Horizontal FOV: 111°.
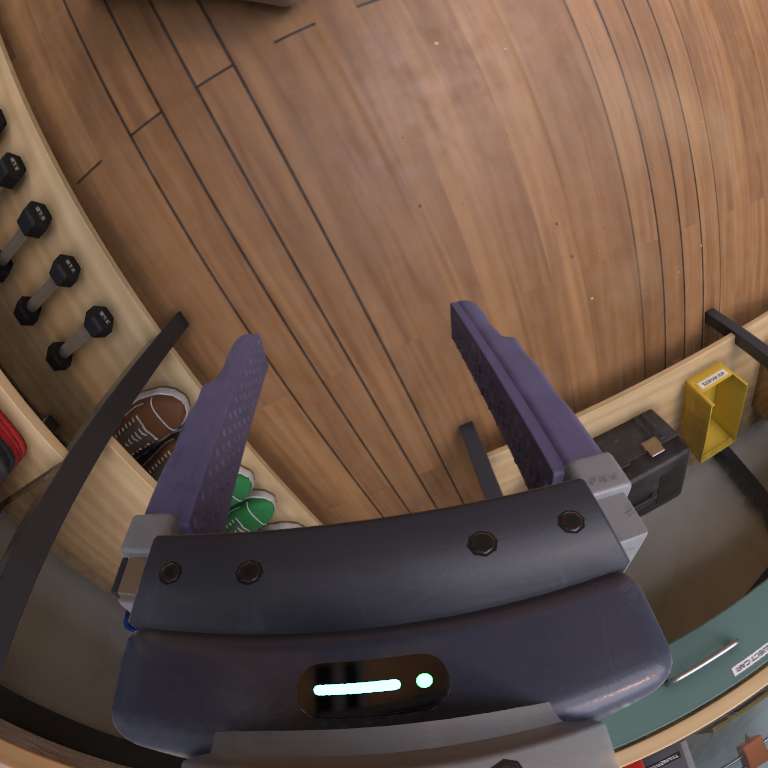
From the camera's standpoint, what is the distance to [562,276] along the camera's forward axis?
0.822 metres

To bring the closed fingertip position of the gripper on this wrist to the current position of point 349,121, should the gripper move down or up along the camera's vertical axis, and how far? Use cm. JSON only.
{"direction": "up", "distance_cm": 46.2}

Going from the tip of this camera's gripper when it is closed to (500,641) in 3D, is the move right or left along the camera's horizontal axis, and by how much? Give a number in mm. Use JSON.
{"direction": "right", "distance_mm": 27}

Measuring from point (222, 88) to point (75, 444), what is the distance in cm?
65.3

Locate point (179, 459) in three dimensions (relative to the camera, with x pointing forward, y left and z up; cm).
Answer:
(9.6, 5.5, -2.0)

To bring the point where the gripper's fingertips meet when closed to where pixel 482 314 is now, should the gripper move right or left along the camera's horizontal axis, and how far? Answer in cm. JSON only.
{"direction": "right", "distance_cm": 5.0}

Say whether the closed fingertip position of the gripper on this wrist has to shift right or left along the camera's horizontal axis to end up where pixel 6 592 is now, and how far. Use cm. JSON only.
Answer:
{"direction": "left", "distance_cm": 36.9}

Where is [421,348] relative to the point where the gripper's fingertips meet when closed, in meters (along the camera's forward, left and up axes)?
(0.727, -0.097, 0.059)

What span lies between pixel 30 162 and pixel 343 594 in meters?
0.896

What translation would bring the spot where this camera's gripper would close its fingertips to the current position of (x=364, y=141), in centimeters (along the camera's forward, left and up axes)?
(47.5, 2.5, 42.9)

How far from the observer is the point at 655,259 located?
80.7 centimetres

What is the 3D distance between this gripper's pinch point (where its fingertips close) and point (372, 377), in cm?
75.8

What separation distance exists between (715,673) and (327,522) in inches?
43.52

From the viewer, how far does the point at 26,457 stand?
0.377 metres

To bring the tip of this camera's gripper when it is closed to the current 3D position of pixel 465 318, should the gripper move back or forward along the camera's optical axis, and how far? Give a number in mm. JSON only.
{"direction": "back", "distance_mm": 19}

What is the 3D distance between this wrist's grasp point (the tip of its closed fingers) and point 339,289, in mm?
662

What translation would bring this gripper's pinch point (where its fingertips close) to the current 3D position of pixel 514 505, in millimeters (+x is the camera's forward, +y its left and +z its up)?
(-105, -33, -41)

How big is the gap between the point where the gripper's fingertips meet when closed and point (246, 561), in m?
0.120

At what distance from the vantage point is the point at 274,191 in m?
0.676

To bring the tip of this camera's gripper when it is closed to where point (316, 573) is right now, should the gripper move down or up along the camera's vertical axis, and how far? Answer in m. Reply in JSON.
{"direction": "down", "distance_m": 0.050}
